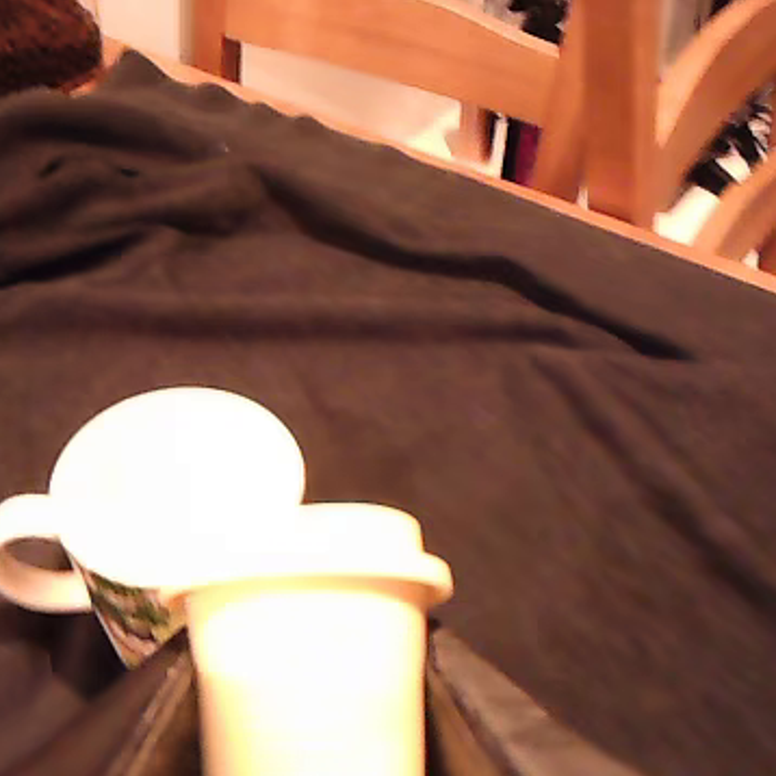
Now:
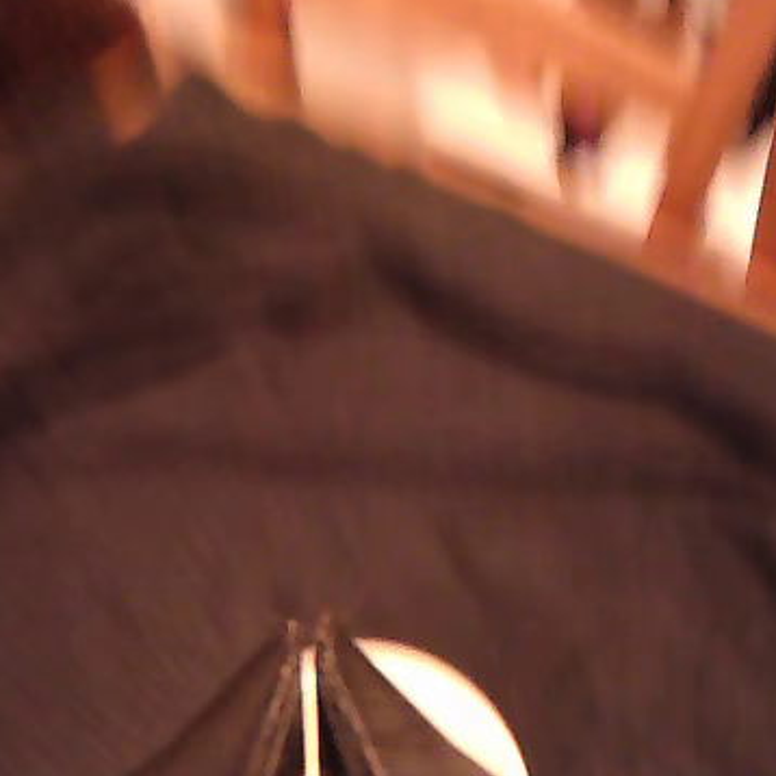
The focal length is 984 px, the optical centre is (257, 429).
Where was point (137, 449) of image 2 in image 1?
[51, 317]
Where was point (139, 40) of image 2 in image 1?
[84, 26]
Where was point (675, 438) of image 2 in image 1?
[504, 301]
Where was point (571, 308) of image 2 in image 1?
[429, 213]
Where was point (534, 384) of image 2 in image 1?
[393, 269]
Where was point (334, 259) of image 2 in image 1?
[230, 176]
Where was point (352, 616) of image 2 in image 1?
hidden
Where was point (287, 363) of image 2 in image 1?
[185, 256]
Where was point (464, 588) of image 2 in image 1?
[314, 408]
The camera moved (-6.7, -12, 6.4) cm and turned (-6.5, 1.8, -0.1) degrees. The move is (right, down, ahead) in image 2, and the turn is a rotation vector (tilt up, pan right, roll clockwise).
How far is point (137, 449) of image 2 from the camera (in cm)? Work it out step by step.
Same point in image 1: (51, 317)
Lens distortion: small
Without the rotation = (51, 317) rotated by (6.5, -1.8, 0.1) degrees = (14, 200)
Disparity in y = 200 - 449 = -249 px
Pixels from centre = 200 - 429 = -229 px
Depth = (focal length * move down - pixels from centre * move ahead) / disparity = (984 * (-12) - (-229) * 6.4) / (-249) = (-11808 - (-1465.6)) / (-249) = -10342.4 / (-249) = 41.5 cm
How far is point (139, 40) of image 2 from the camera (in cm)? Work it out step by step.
Same point in image 1: (84, 26)
Lens distortion: small
Without the rotation = (84, 26) rotated by (6.5, -1.8, 0.1) degrees = (42, -115)
Disparity in y = -115 - 40 = -155 px
Pixels from centre = -115 - 429 = -544 px
Depth = (focal length * move down - pixels from centre * move ahead) / disparity = (984 * (-12) - (-544) * 6.4) / (-155) = (-11808 - (-3481.6)) / (-155) = -8326.4 / (-155) = 53.7 cm
